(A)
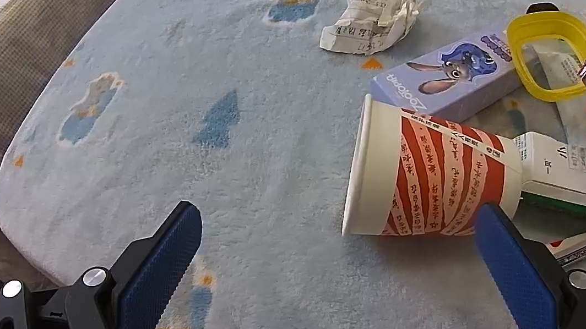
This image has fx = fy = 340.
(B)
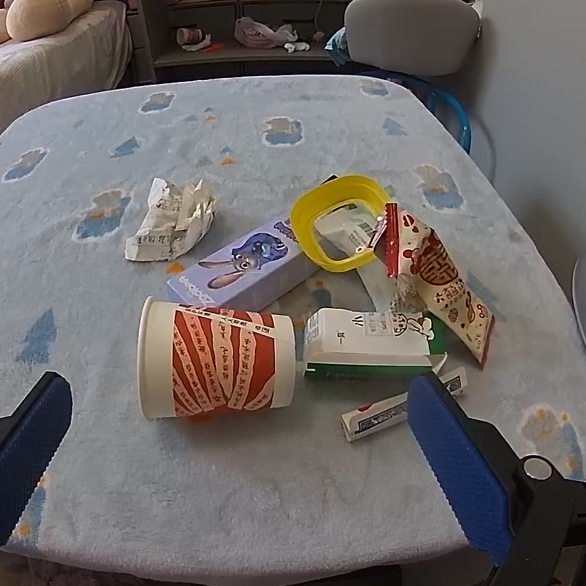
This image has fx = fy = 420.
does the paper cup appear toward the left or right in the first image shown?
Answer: right
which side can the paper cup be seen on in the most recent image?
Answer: left
